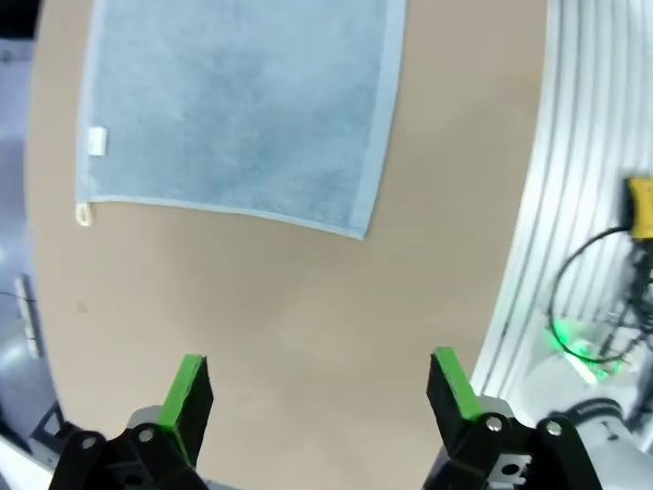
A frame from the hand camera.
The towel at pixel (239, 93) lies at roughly 36 cm from the camera.
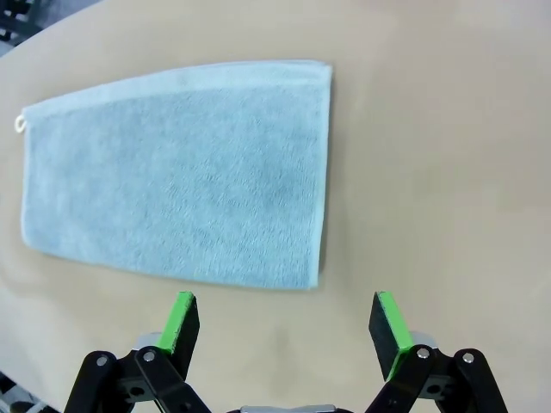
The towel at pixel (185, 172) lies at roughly 25 cm from the camera.
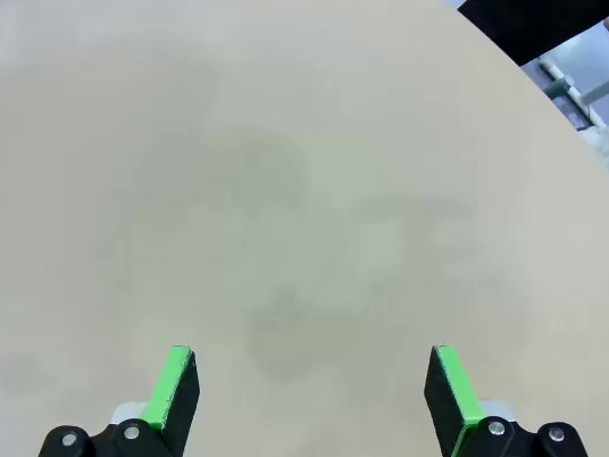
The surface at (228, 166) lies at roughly 27 cm from the camera.
